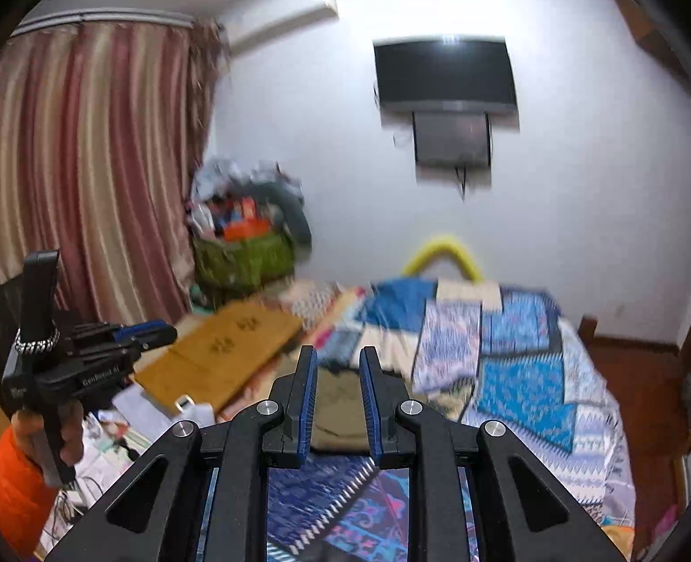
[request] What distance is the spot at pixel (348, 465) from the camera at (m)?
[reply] 0.352
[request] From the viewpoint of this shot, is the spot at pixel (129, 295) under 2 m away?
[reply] yes
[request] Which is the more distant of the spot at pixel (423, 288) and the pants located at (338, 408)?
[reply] spot at pixel (423, 288)
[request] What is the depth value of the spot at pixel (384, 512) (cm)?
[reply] 25.3
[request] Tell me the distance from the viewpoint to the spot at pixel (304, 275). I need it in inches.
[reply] 78.7
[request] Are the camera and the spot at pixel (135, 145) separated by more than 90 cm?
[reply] yes
